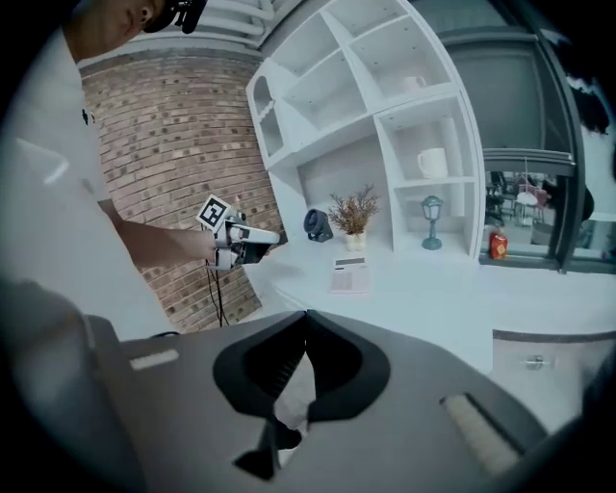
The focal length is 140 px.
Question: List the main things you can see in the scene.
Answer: Shelves, desk, mugs, lantern, potted plant, calculator, person, gripper

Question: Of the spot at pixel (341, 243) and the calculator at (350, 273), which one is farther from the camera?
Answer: The spot at pixel (341, 243)

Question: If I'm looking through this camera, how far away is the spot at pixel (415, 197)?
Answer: 60.7 centimeters

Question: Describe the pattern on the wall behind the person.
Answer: The wall has a brick pattern in mixed brown and tan tones with pale joints.

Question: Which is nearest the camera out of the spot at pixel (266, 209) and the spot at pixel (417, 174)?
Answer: The spot at pixel (417, 174)

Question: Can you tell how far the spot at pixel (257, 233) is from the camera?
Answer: 29.2 centimeters

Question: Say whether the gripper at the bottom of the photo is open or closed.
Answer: The gripper's black fingers look closed, with their tips together.

